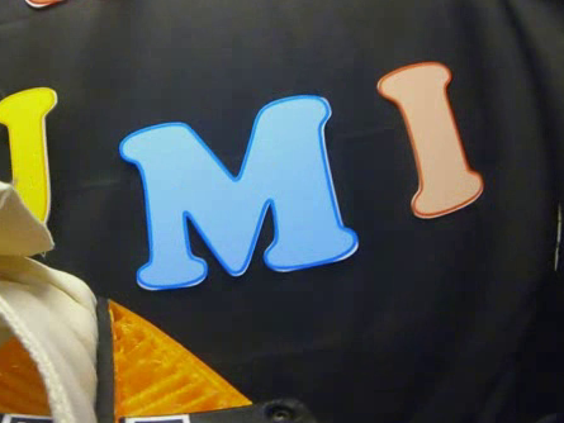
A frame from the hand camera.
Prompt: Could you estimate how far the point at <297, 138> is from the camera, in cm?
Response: I'd say 61.6 centimetres.

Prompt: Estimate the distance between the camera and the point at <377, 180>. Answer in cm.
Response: Its depth is about 63.6 centimetres.

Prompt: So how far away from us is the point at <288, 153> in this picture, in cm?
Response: It's 61.2 centimetres away.

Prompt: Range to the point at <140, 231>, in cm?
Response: Maybe 56.7 centimetres.

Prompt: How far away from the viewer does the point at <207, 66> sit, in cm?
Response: Around 60.4 centimetres.

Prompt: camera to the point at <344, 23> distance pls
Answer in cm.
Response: About 65.4 centimetres.

